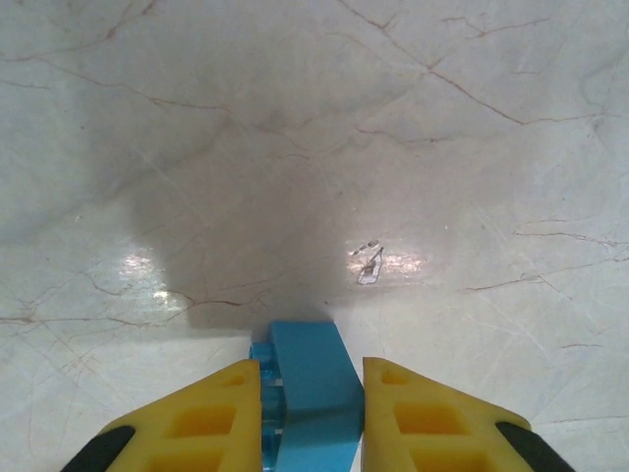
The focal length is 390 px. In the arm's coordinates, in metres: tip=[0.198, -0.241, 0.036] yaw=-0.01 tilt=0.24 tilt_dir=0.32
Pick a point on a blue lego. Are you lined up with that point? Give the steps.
Blue lego: at (313, 393)
Spot straight below the gripper: (312, 383)
Gap right in the picture ≈ -0.002 m
Gap up in the picture ≈ 0.004 m
Picture right, in the arm's axes = (cos(yaw), sin(yaw)) = (cos(-0.01), sin(-0.01)) = (1.000, -0.010)
Picture up, in the arm's axes = (-sin(yaw), cos(yaw)) = (0.010, 1.000)
Move = gap right × picture right + gap up × picture up = -0.002 × (1.000, -0.010) + 0.004 × (0.010, 1.000) = (-0.002, 0.004) m
New position = tip + move = (0.198, -0.241) + (-0.002, 0.004) = (0.196, -0.237) m
Length of the move = √((-0.002)² + 0.004²) = 0.004 m
Lined up (within 0.02 m)? 0.004 < 0.02, so yes
